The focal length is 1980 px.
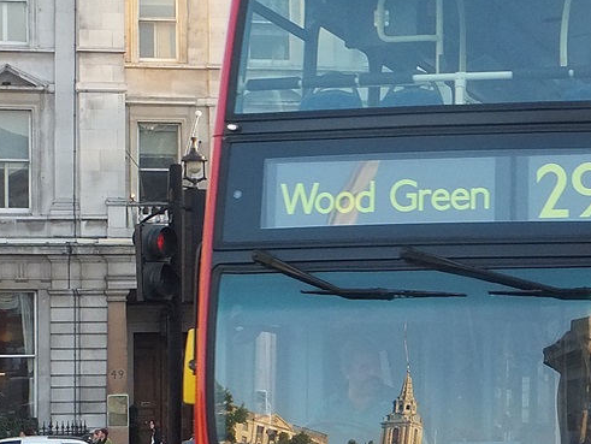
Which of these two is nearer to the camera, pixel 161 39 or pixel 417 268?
pixel 417 268

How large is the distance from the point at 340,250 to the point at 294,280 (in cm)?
25

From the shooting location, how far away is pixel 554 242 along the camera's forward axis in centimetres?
868

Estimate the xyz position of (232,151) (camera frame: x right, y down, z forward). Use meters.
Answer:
(-0.29, -0.33, 9.23)

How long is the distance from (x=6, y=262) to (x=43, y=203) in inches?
63.1

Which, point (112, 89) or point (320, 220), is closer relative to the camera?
point (320, 220)

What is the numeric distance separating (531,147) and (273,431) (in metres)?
1.71

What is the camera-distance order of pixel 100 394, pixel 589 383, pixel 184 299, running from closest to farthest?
pixel 589 383
pixel 184 299
pixel 100 394

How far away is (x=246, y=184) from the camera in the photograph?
9176mm

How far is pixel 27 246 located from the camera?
4565cm

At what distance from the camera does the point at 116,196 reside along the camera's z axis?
4645 cm

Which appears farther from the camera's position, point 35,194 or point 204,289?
point 35,194

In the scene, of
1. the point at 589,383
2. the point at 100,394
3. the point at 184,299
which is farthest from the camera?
the point at 100,394

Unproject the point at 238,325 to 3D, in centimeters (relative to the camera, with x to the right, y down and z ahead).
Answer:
(-26, 47, 904)

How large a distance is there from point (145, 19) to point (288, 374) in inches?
1573

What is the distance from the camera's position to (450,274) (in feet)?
28.8

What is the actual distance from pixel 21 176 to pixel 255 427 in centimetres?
3789

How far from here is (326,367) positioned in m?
8.81

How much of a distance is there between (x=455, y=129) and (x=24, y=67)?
3794 cm

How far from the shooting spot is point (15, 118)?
46.4 metres

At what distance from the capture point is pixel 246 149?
9.20m

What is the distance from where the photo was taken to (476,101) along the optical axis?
8.95m

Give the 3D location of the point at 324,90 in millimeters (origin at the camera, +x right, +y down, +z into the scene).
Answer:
(135, -608, 9203)
